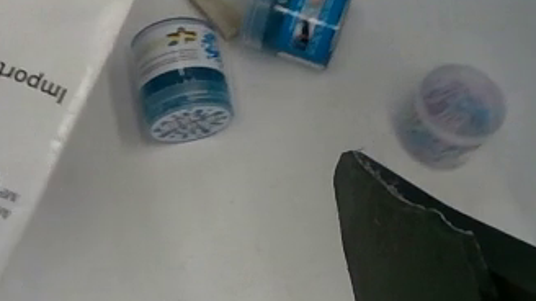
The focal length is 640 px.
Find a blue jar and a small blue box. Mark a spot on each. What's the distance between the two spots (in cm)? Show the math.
Blue jar: at (185, 80), depth: about 43.6 cm
Small blue box: at (303, 13), depth: about 45.7 cm
Difference across the image: about 9.6 cm
Depth difference = 45.7 - 43.6 = 2.1 cm
Distance = sqrt(difference across the image^2 + depth difference^2) = sqrt(9.6^2 + 2.1^2) = 9.8 cm
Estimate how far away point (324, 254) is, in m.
0.446
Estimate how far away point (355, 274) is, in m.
0.135
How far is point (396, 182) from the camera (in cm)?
12.0
